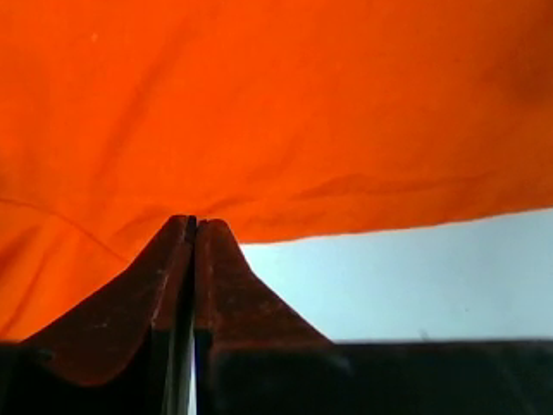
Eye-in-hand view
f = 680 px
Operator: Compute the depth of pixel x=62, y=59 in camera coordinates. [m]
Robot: 0.236 meters
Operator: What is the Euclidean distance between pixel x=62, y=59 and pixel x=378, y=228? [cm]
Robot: 18.2 centimeters
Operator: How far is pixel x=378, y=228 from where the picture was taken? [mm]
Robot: 348 millimeters
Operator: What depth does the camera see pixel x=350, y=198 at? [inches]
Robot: 13.0 inches
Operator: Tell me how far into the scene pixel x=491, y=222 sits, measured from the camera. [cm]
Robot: 38.7 centimeters
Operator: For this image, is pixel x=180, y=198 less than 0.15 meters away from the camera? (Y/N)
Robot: N
